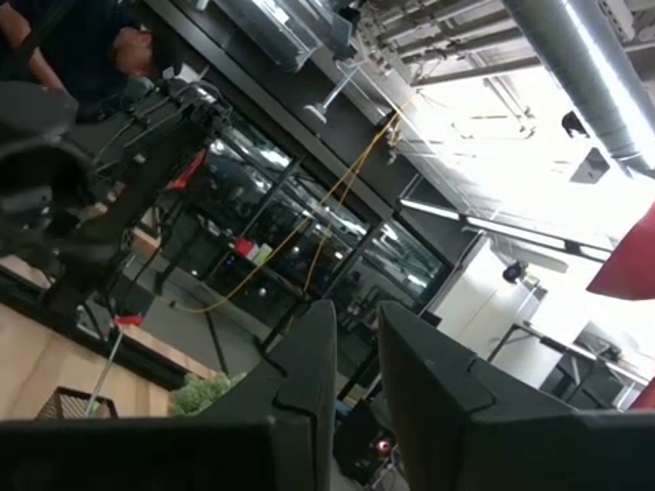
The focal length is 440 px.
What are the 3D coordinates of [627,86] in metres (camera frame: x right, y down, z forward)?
(1.381, -0.733, 2.038)

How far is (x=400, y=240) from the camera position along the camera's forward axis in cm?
492.3

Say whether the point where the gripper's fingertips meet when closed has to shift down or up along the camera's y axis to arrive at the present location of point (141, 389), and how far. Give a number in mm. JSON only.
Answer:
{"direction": "down", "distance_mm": 204}

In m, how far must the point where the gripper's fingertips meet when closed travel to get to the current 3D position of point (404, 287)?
4.963

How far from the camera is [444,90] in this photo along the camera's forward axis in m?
3.875

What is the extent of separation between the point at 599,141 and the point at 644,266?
231.3cm

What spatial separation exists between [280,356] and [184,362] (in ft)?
2.748

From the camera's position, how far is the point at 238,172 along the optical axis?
4.393 metres

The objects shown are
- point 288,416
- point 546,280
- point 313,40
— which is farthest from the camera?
point 546,280

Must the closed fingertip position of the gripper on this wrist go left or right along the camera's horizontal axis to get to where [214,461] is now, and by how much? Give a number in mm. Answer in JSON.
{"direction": "left", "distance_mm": 19}

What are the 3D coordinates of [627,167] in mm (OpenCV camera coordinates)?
(1651, -433, 2442)

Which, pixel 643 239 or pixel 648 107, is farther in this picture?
pixel 648 107

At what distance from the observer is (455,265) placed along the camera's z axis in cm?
500.9

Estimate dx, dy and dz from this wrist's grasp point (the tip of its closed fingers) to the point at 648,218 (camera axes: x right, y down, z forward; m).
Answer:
(0.266, -0.041, 0.271)

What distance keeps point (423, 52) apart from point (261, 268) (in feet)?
8.072

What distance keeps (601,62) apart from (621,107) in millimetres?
278

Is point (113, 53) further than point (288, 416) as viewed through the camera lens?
Yes

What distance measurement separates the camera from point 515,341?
4.493m

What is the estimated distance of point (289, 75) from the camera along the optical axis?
4.521 meters

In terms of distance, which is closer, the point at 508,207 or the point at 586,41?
the point at 586,41

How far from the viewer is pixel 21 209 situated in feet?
1.092

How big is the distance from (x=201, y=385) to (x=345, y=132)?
4423 millimetres

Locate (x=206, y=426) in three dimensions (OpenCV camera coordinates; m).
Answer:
(-0.009, 0.014, 0.035)

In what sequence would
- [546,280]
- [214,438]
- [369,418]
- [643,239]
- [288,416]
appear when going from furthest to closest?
[546,280], [369,418], [643,239], [288,416], [214,438]

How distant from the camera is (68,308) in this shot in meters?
0.669

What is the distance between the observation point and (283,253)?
14.924 ft

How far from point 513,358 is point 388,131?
268.2 centimetres
